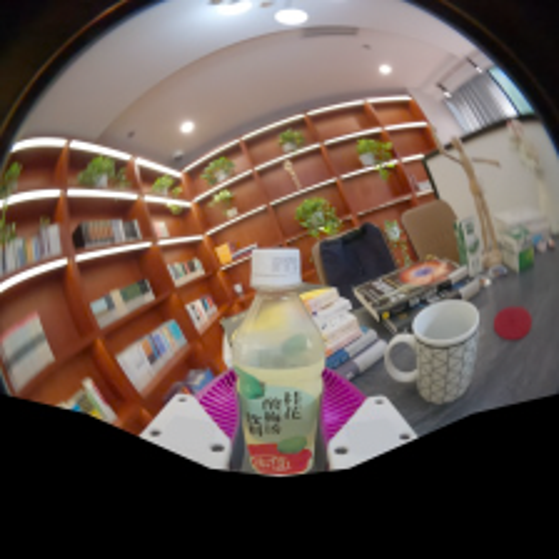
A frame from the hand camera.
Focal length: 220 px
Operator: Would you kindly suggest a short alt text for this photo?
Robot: Drink bottle in a room lined with bookshelves
Operator: Tell me how much more distant the point at x=255, y=190 is than the point at x=165, y=250.
Robot: Approx. 0.374 m
Operator: From where this photo was taken, how far away is the dark chair located at x=358, y=255?
Robot: Approx. 0.911 m
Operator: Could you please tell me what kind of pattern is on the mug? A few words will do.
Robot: Dark geometric line pattern
Operator: What's the distance from my viewpoint to the white mug located at x=440, y=350?
Robot: Approx. 0.140 m
Operator: What is the distance between the camera and the point at x=405, y=385?
Robot: Approx. 0.206 m
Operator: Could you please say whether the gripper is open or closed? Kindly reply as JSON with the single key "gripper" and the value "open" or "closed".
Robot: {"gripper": "open"}
